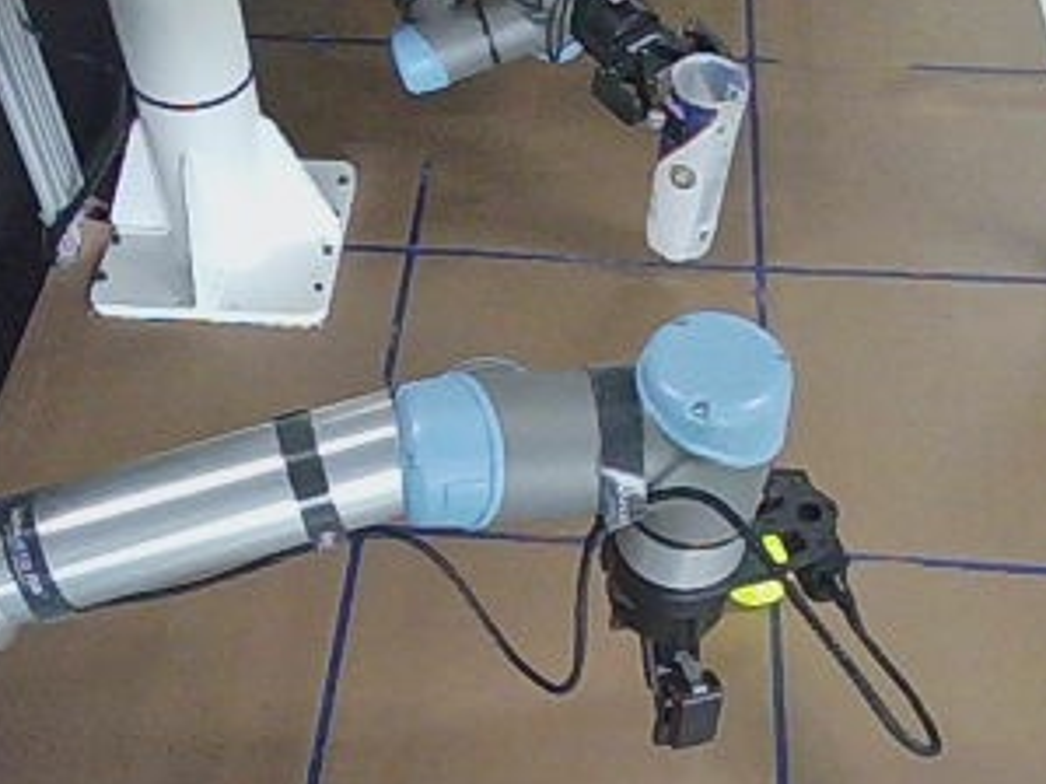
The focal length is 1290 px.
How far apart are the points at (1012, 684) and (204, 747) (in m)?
0.716
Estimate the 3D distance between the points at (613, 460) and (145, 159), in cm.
97.8
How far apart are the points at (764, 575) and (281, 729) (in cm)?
54.2
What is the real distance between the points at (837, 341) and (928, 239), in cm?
20.7
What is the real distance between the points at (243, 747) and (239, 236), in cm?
60.4
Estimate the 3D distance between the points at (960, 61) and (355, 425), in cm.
131.0
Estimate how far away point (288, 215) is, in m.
1.445
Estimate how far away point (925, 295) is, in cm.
143.7
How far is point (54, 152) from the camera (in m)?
1.379
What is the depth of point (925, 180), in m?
1.557
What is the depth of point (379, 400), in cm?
75.0
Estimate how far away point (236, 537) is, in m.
0.738
